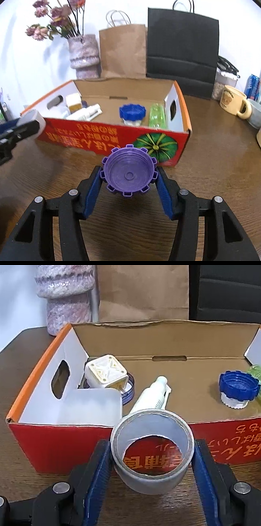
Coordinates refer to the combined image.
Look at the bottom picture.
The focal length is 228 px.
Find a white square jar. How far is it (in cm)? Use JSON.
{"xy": [106, 373], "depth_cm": 27.0}
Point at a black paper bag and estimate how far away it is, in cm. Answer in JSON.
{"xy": [245, 266], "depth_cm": 39.7}
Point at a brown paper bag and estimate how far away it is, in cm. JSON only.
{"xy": [141, 266], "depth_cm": 43.4}
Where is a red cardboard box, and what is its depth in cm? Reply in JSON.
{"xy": [226, 438], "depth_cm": 17.2}
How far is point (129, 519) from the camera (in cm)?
16.1
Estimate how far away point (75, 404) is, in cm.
22.7
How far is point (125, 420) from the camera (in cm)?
12.7
